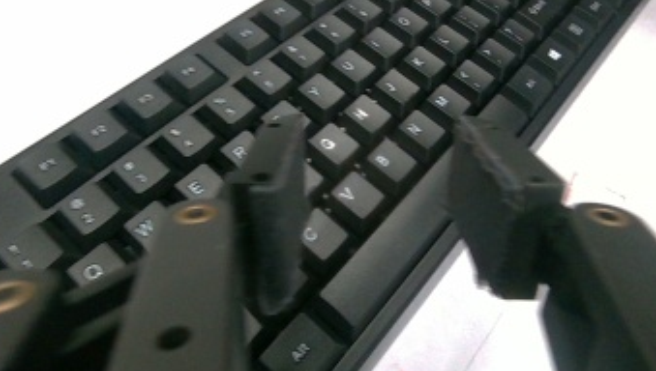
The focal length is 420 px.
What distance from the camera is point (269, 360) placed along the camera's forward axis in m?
0.115

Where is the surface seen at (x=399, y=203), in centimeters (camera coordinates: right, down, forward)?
(2.4, 0.6, 14.2)

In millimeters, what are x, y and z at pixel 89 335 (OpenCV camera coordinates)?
(-36, 23, 65)

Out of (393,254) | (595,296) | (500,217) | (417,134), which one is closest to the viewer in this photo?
(595,296)

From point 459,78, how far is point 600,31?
0.291 ft

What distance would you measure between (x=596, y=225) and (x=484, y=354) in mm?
81

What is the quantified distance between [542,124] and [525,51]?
3.8 cm

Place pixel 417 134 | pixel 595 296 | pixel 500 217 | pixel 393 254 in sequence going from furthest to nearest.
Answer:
pixel 417 134 → pixel 393 254 → pixel 500 217 → pixel 595 296

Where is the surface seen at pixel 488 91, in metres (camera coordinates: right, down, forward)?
(0.066, -0.038, 0.169)

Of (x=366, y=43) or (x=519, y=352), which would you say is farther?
(x=366, y=43)

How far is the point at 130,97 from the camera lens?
152mm

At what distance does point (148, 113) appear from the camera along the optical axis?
0.149 metres

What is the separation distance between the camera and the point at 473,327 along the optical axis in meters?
0.140

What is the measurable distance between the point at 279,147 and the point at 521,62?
0.138 meters

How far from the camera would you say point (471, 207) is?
98 millimetres

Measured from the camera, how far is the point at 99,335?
6.4cm

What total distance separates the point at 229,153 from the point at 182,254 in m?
0.078

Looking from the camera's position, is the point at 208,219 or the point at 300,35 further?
the point at 300,35

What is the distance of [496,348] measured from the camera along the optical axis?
0.450 ft

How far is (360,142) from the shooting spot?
154mm

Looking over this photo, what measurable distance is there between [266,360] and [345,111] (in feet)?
0.291

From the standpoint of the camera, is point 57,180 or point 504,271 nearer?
point 504,271

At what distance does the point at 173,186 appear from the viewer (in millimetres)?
142
